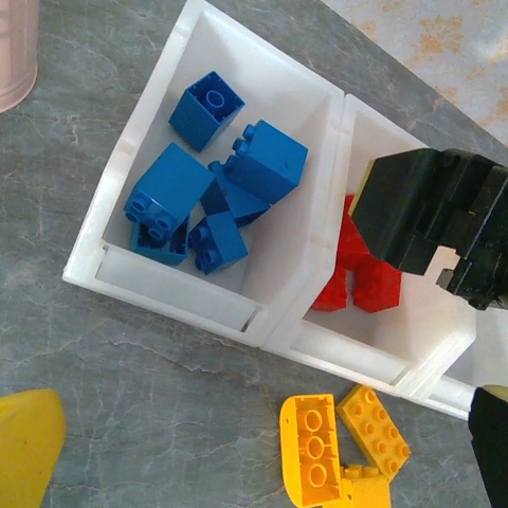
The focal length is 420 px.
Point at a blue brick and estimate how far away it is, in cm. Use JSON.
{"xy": [163, 198], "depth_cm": 22.4}
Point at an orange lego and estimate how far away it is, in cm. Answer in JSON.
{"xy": [370, 425], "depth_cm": 29.8}
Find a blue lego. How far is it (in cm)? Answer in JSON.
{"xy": [207, 106], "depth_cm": 27.8}
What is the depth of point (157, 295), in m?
0.228
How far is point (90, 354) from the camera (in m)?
0.236
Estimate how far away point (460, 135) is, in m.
0.511
